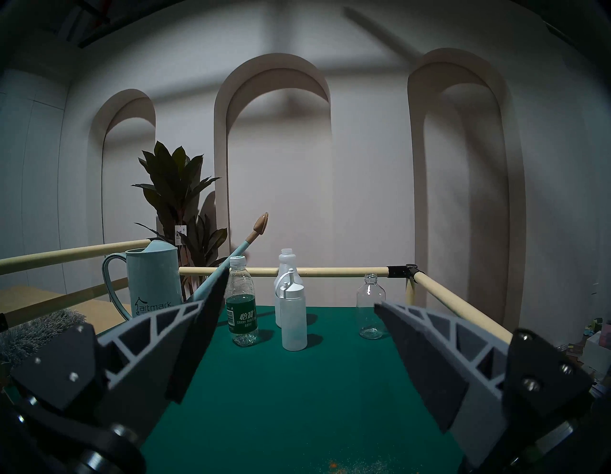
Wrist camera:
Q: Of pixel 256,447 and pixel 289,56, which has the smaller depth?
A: Pixel 256,447
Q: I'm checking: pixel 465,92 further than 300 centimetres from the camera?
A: Nope
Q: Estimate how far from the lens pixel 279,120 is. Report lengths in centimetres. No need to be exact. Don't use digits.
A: One hundred sixty-six centimetres
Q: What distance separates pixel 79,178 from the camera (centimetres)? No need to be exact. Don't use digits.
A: One hundred sixty-nine centimetres
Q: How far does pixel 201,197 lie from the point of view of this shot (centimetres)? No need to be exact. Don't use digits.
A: One hundred fifty-six centimetres
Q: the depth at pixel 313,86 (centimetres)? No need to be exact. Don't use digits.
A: One hundred sixty-one centimetres
